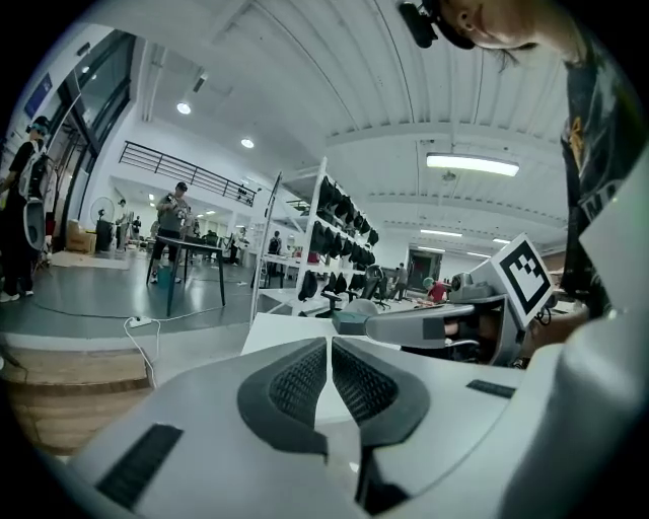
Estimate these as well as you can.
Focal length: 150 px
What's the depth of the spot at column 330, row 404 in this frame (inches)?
11.6
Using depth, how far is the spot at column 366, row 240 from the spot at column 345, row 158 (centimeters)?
157.7
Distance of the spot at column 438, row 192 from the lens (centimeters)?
270.3
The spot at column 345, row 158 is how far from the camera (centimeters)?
239.0
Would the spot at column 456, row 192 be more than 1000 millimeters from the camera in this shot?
Yes.
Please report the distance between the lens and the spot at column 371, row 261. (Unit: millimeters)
2627
